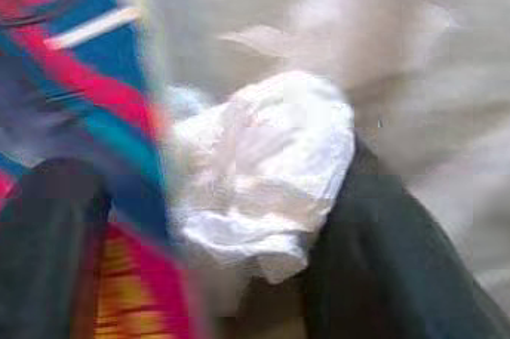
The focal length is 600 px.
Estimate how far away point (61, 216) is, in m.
0.07
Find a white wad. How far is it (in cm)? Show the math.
Position in the image: (261, 173)
Opposite edges: (176, 225), (355, 149)
Apparent size = sqrt((355 - 176)**2 + (225 - 149)**2) = 194 px
Physical size ~ 2.8 cm
Distance from the camera = focal length * physical size / apparent size = 600 * 2.8 / 194 = 8.7 cm
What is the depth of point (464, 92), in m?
0.09
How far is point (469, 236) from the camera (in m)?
0.09
